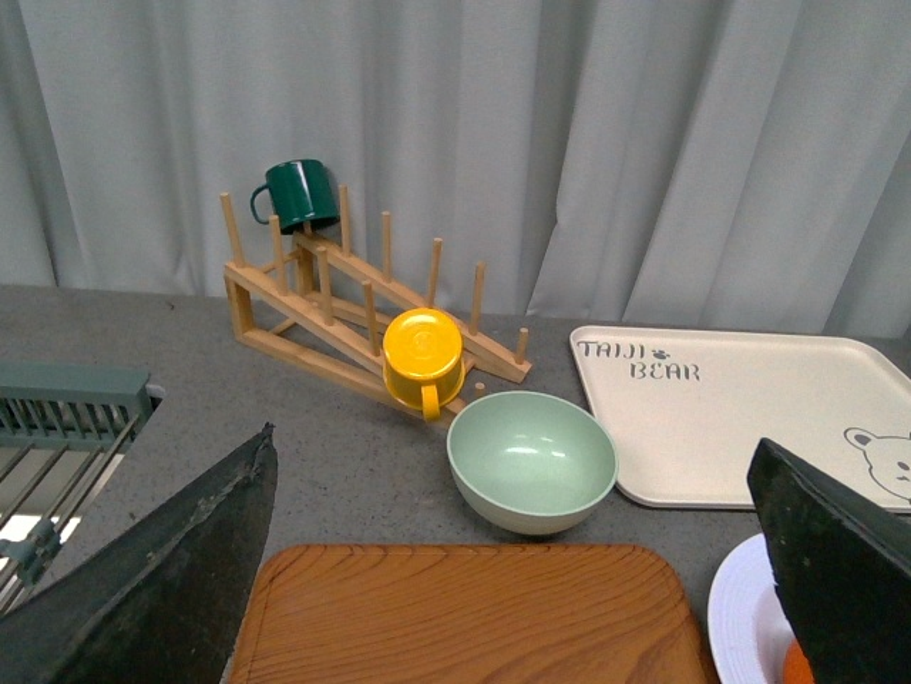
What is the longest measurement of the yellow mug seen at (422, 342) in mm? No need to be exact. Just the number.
94
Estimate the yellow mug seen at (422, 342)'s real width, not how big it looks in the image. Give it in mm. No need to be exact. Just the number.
66
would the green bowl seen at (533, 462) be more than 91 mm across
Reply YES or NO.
YES
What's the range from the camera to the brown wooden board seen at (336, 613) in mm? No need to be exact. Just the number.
373
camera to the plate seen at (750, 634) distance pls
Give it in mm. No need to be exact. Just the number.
361
